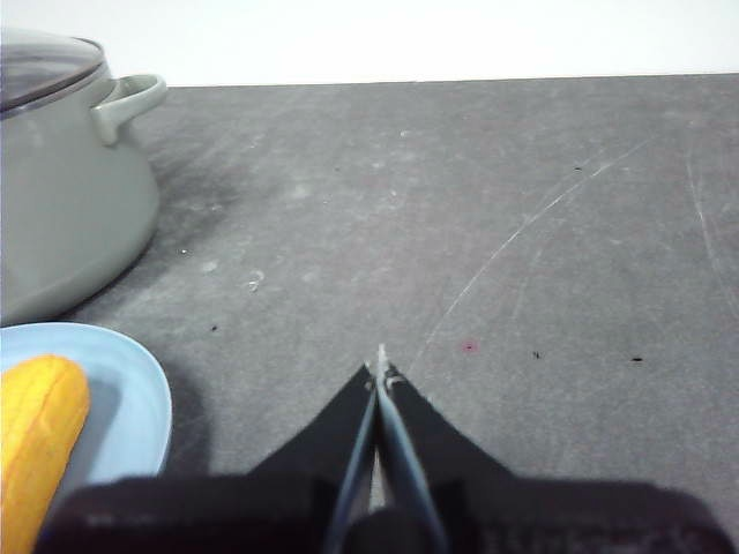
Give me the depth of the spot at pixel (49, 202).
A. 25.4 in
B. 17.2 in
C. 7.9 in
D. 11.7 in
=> D. 11.7 in
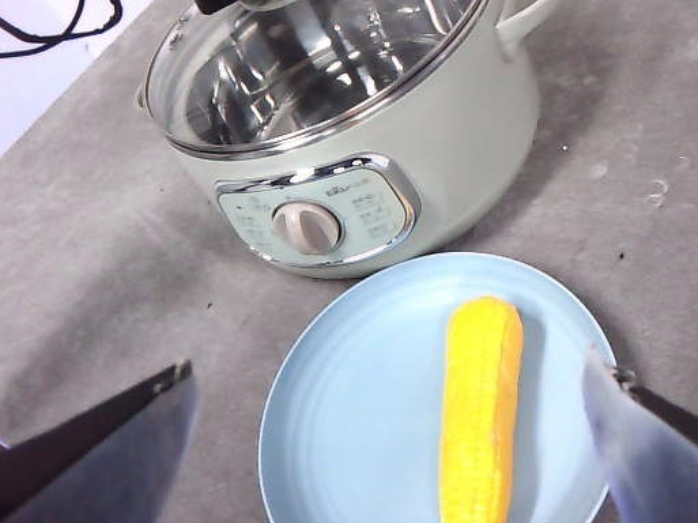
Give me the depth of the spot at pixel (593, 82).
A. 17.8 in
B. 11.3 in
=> A. 17.8 in
